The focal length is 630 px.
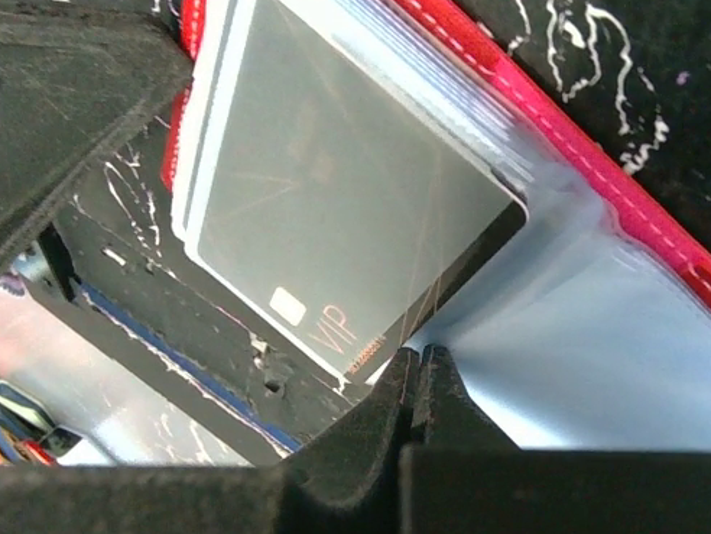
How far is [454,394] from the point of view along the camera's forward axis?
10.7cm

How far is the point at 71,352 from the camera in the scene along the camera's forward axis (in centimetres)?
40.9

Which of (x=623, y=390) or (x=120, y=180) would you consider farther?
(x=120, y=180)

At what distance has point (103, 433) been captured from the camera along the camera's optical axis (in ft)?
1.739

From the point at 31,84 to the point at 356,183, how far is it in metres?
0.064

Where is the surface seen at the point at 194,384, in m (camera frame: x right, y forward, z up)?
(-0.070, 0.293, -0.053)

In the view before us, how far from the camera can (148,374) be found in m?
0.332

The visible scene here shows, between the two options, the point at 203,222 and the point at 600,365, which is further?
the point at 203,222

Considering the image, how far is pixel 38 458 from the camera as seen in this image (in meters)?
0.603

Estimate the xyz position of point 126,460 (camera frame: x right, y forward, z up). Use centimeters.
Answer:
(-18.5, 54.3, -15.9)

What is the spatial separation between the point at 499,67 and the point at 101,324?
273mm

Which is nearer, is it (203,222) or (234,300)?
(203,222)

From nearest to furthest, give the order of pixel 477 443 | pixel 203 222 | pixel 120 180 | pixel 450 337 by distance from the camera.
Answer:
pixel 477 443
pixel 450 337
pixel 203 222
pixel 120 180

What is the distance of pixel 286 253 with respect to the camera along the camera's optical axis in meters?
0.157

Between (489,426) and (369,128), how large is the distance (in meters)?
0.058

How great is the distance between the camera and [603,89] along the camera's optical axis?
0.088 metres

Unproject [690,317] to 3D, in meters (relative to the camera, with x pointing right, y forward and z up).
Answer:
(0.056, 0.098, -0.008)

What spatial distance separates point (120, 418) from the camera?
44.9 centimetres

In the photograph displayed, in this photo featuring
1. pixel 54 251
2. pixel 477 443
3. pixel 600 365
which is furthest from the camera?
pixel 54 251

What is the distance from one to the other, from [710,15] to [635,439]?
0.085 metres

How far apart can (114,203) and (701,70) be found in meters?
0.193

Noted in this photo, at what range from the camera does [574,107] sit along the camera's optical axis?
0.305 feet

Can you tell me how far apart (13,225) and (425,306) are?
8.5cm
